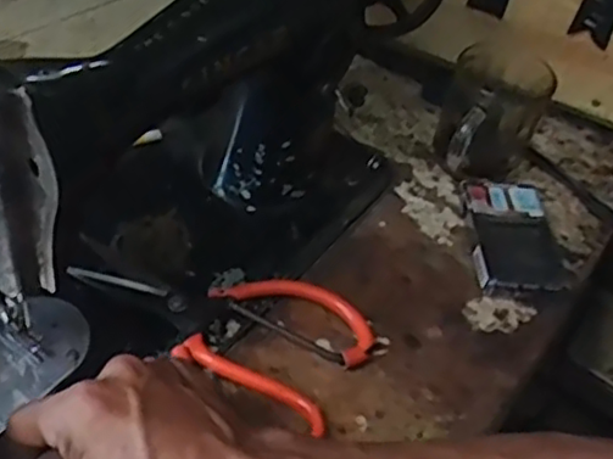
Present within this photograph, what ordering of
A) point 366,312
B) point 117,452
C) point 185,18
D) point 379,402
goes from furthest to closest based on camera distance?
point 366,312 > point 379,402 > point 185,18 > point 117,452

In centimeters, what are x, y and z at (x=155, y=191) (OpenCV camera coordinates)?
(-11.0, -2.7, 53.8)

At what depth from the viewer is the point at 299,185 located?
54.7 centimetres

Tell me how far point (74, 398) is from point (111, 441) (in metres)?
0.03

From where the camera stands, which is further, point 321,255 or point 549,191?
point 549,191

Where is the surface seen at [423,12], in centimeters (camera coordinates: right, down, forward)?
(8.3, -15.5, 53.7)

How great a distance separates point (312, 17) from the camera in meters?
0.46

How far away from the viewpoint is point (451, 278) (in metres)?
0.52

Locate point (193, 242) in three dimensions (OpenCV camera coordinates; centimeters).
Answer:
(-7.8, 0.9, 51.1)

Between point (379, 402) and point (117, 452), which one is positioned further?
point (379, 402)

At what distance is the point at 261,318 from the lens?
0.47 metres

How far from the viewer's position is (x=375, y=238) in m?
0.55

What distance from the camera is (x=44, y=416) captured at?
0.35 metres

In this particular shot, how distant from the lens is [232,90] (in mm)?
519

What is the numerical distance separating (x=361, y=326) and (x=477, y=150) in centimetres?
17.2

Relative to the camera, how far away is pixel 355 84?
0.63m

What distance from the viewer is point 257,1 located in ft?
1.38

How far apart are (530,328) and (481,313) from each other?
31 millimetres

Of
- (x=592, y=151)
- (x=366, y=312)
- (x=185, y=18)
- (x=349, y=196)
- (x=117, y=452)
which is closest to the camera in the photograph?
(x=117, y=452)

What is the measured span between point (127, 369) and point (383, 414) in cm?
16.0

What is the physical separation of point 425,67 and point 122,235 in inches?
11.90

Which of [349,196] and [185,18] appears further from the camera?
[349,196]

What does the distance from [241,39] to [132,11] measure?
0.29 m
